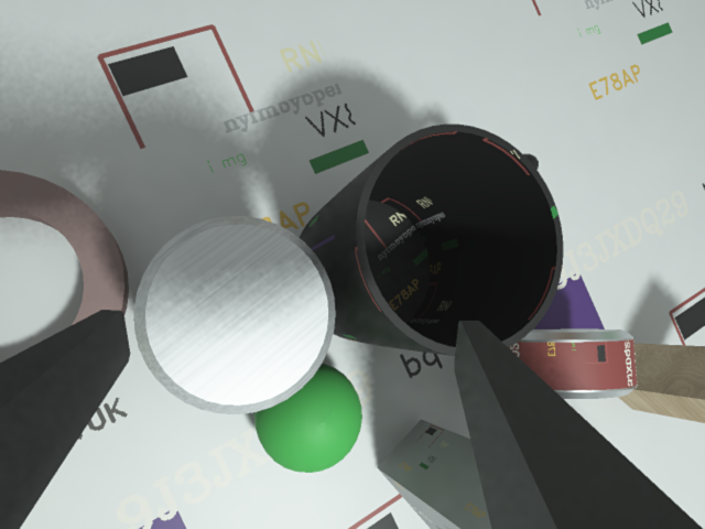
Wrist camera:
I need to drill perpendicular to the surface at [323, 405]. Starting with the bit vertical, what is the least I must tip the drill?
21 degrees
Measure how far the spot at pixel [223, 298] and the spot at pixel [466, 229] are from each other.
0.151 m
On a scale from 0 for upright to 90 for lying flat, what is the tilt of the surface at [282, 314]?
90 degrees
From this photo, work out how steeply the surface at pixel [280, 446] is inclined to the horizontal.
51 degrees
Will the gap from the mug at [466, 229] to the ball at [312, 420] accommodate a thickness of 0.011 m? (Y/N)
Y
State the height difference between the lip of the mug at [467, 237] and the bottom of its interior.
0.116 m
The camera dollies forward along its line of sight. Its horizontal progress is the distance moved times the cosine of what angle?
70 degrees
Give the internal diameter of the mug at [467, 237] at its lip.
0.088 m
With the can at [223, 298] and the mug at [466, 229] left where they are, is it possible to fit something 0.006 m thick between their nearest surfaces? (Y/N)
Y
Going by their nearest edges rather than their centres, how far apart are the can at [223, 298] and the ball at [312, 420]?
0.004 m
